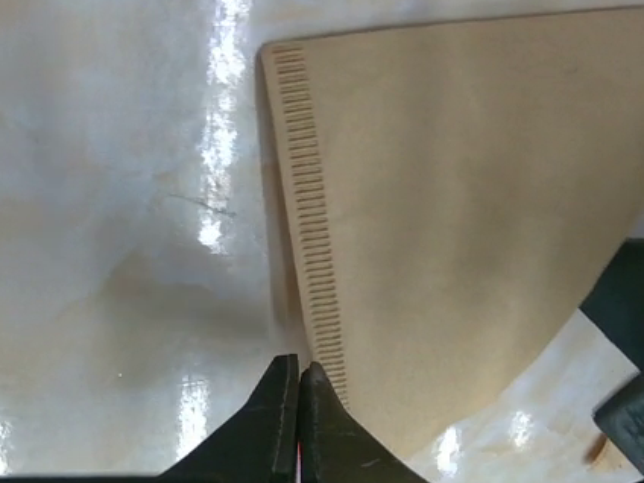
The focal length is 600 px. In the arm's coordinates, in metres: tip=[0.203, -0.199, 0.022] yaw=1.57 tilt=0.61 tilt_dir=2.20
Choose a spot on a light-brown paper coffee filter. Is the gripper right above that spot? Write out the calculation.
Light-brown paper coffee filter: at (470, 163)
Spot straight below the gripper: (276, 354)
Error right in the image: about 0.044 m
Error up in the image: about 0.049 m
Image right, in the arm's axes = (cos(yaw), sin(yaw)) = (cos(1.57), sin(1.57)) = (0.001, 1.000)
Image up, in the arm's axes = (-sin(yaw), cos(yaw)) = (-1.000, 0.001)
Move = error right * image right + error up * image up = 0.044 * (0.001, 1.000) + 0.049 * (-1.000, 0.001) = (-0.049, 0.044) m
New position = tip + move = (0.203, -0.199) + (-0.049, 0.044) = (0.154, -0.155) m
Distance to move = sqrt((-0.049)^2 + 0.044^2) = 0.066 m
Lined up (within 0.02 m)? 0.066 >= 0.02, so no
